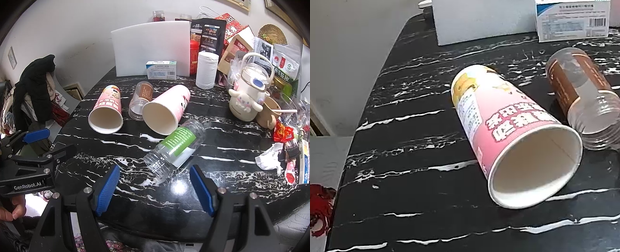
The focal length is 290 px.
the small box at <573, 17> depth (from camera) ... 0.426 metres.
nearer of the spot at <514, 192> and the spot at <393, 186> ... The spot at <514, 192>.
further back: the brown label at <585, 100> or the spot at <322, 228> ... The spot at <322, 228>.
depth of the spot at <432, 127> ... 0.380 metres.
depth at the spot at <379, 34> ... 0.756 metres.
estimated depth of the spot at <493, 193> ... 0.232 metres.
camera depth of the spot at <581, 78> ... 0.285 metres.
